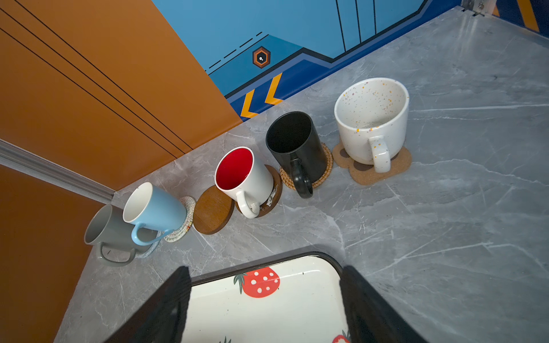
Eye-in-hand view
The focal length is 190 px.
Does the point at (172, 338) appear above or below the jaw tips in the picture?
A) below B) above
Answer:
A
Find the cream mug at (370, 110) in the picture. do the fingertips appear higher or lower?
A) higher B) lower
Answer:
B
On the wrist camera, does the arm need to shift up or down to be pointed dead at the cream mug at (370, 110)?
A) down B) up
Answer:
B
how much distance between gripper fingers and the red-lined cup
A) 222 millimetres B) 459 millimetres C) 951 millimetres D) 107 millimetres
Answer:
A
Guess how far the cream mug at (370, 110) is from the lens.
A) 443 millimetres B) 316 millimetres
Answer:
B
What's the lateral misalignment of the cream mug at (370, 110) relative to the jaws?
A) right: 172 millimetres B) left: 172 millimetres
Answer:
A
